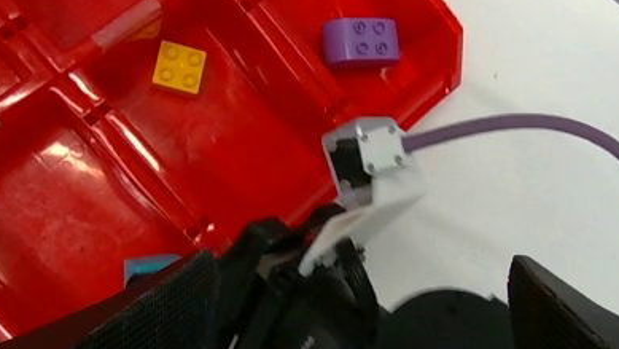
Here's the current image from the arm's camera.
Query: Which way would you flick the small purple brick at column 360, row 40, right or left from the camera's view, to shrink its gap to the small yellow brick at column 180, row 66?
Result: left
Query: Which side of the small yellow brick at column 180, row 66, right or left as the camera sees it, would you poke so that it slides farther from the small purple brick at column 360, row 40?
Result: right
